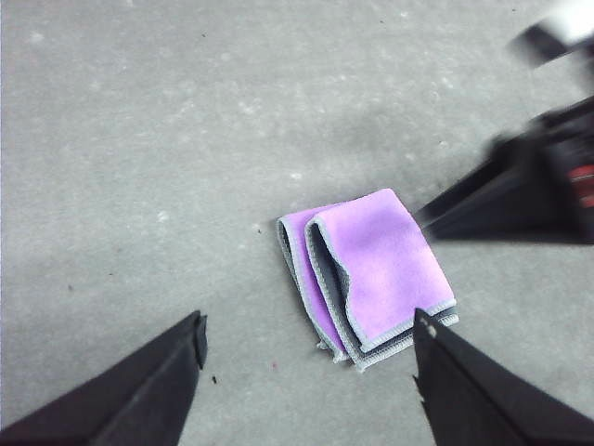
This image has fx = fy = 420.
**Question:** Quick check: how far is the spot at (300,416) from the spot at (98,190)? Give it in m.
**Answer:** approximately 0.240 metres

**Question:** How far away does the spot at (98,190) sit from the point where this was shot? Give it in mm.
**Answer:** approximately 352 millimetres

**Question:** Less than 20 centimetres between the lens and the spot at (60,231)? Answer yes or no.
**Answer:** no

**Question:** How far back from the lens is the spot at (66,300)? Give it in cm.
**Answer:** approximately 30.6 centimetres

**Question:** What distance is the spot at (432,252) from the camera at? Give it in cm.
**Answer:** approximately 35.6 centimetres

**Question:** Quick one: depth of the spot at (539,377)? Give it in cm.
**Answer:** approximately 35.6 centimetres

